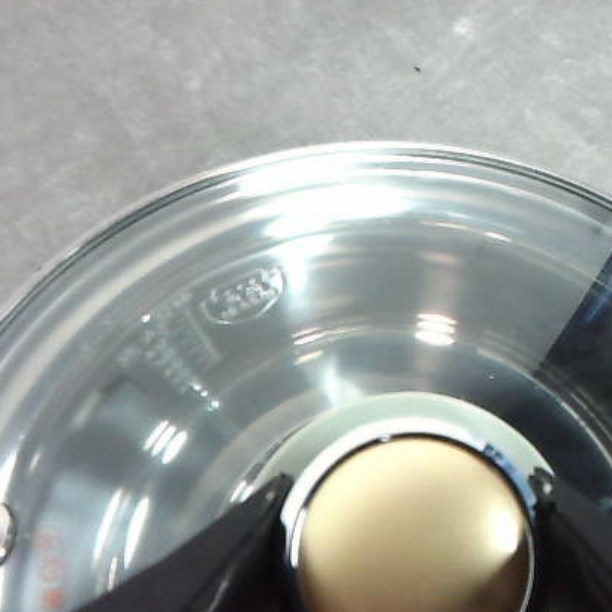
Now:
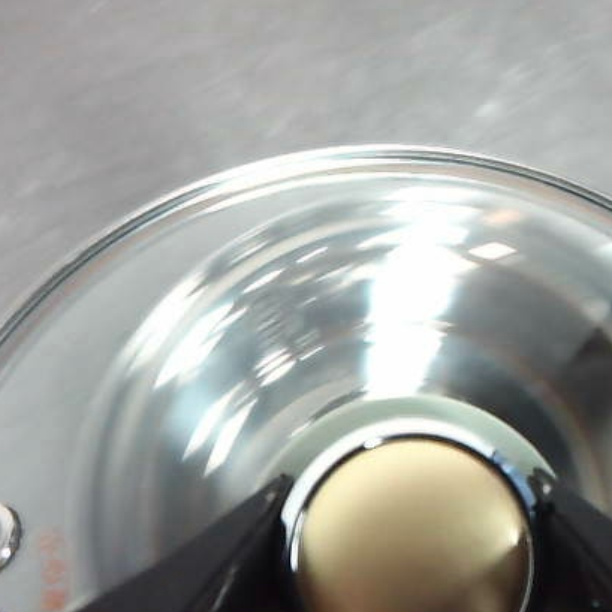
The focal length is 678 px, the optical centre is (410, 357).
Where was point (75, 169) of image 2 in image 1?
out of view
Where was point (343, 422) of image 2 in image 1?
moved
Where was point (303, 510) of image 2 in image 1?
moved
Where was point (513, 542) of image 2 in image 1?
moved
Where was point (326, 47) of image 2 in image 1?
out of view
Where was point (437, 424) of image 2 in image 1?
moved
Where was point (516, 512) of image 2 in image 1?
moved
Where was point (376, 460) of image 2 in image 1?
moved
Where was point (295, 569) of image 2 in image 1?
moved
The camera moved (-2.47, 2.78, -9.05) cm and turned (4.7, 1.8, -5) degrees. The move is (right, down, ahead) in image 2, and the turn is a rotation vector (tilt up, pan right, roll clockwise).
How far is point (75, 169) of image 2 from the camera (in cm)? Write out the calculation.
Match in image 1: out of view, so can't triangulate
Depth ≈ 45.8 cm
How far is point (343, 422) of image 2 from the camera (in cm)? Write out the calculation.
Match in image 1: it moved, so can't triangulate
Depth ≈ 11.6 cm
